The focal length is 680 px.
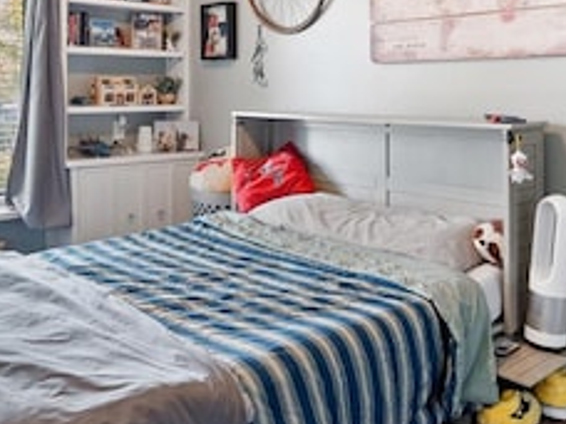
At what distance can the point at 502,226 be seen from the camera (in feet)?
9.33

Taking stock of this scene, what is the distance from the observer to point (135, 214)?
14.5ft

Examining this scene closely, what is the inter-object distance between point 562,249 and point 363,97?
1.35 meters

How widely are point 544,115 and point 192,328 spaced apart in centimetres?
178

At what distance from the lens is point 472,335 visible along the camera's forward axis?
2486mm

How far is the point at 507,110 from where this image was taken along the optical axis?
3.01 meters

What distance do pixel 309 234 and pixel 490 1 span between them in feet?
4.36

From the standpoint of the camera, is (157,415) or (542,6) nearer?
(157,415)

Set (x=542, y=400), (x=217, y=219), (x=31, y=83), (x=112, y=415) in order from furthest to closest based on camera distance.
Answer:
(x=31, y=83) → (x=217, y=219) → (x=542, y=400) → (x=112, y=415)

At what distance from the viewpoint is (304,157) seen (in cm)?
392

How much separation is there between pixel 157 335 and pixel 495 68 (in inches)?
77.2

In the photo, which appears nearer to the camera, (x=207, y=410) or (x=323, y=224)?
(x=207, y=410)

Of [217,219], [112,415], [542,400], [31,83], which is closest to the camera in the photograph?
[112,415]

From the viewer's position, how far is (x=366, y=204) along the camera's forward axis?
10.7 ft

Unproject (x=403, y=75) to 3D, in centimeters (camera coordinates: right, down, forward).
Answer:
(61, -71, 339)

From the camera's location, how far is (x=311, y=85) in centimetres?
387

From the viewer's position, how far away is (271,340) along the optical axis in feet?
6.53

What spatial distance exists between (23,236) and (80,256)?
175 cm

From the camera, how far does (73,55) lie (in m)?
4.29

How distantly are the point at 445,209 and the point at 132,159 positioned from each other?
2.08m

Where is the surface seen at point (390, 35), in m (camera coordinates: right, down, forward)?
(0.55, -0.91, 3.37)

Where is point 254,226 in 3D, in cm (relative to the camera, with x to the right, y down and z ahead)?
(-14, 5, 323)
